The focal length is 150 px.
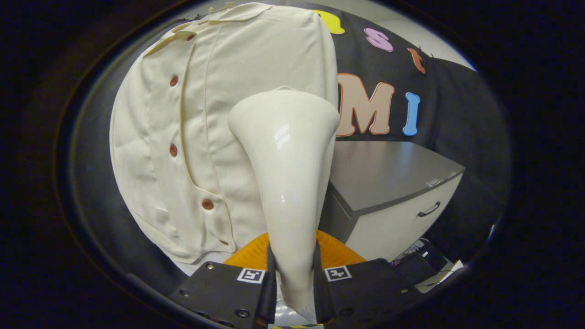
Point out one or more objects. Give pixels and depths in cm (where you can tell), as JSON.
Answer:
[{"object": "cream button-up shirt", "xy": [201, 114], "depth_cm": 12.8}, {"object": "cabinet", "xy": [393, 183], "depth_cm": 21.5}, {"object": "white garment steamer", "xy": [288, 164]}]

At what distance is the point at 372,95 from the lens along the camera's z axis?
0.511 metres

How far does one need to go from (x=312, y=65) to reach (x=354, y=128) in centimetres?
50.8

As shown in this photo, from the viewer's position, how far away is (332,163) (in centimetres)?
29.1

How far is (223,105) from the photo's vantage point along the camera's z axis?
0.130 m

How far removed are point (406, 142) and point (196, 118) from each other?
708 millimetres

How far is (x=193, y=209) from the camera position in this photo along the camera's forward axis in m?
0.156

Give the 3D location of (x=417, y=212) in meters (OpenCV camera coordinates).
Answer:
(0.267, 0.107, 0.236)

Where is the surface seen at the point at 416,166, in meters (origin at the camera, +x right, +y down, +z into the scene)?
(0.298, -0.011, 0.283)

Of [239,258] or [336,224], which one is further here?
[336,224]

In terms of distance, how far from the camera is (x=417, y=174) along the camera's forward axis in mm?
241

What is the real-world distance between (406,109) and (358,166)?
2.224ft

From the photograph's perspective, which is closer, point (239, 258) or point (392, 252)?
point (239, 258)

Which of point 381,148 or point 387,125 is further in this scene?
point 387,125

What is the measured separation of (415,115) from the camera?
610 millimetres

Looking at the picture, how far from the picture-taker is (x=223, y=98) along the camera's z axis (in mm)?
127

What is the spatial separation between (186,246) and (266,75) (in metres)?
0.317

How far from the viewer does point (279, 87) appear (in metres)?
0.131
